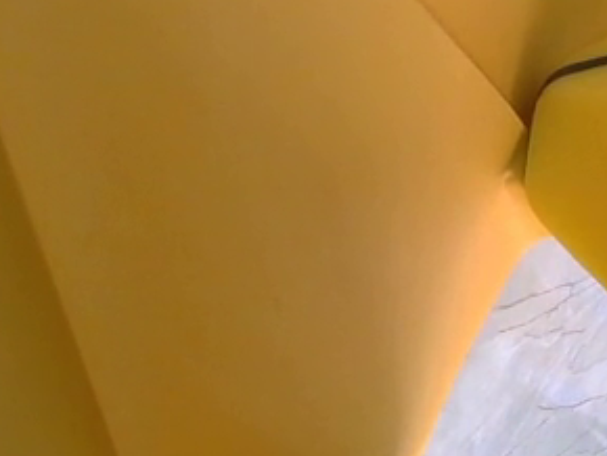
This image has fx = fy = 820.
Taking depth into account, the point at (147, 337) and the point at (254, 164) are 17 mm apart.
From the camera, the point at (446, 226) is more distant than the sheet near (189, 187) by 24 mm.
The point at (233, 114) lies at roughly 66 mm from the camera.
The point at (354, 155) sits 77 mm from the camera.
